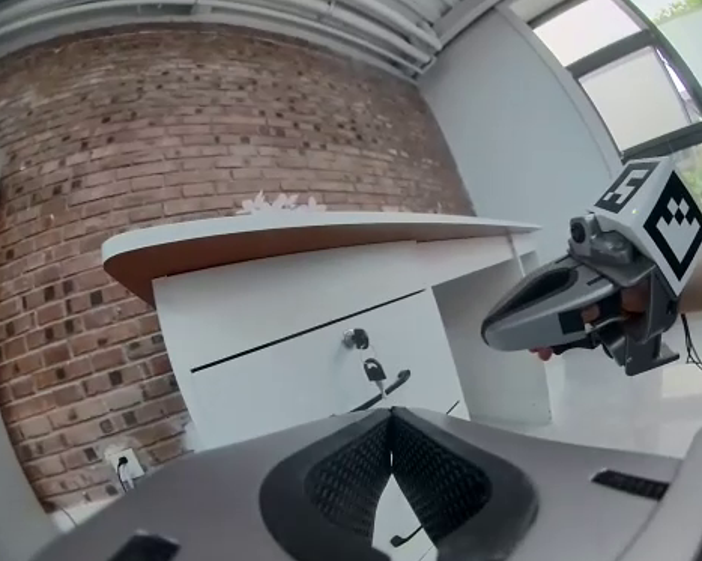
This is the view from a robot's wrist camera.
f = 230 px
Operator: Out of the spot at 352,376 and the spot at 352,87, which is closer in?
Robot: The spot at 352,376
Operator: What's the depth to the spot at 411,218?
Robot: 10.1 inches
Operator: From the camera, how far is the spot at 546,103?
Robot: 40.9 inches
